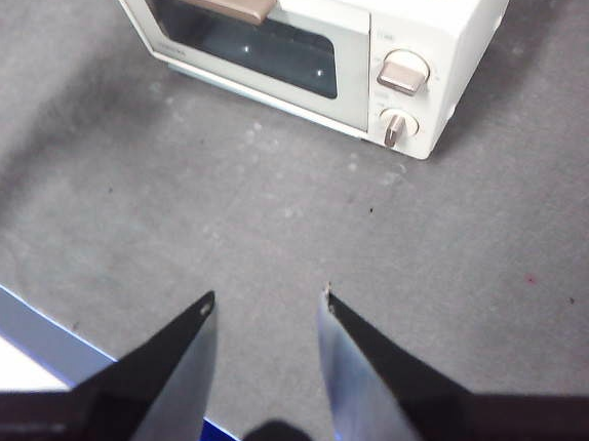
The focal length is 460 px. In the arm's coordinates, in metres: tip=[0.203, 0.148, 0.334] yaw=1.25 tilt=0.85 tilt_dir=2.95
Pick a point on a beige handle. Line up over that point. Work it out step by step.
Beige handle: at (250, 5)
Spot straight below the gripper: (312, 403)
Offset right in the picture: about -0.032 m
Offset up in the picture: about 0.274 m
Picture right, in the arm's axes = (cos(yaw), sin(yaw)) = (cos(1.25), sin(1.25)) = (0.315, 0.949)
Picture up, in the arm's axes = (-sin(yaw), cos(yaw)) = (-0.949, 0.315)
Move = offset right * picture right + offset up * picture up = -0.032 * (0.315, 0.949) + 0.274 * (-0.949, 0.315) = (-0.270, 0.056) m
New position = tip + move = (0.203, 0.148) + (-0.270, 0.056) = (-0.067, 0.204) m
Length of the move = sqrt((-0.270)^2 + 0.056^2) = 0.276 m
Lined up before moving (within 0.02 m)? 0.276 >= 0.02, so no
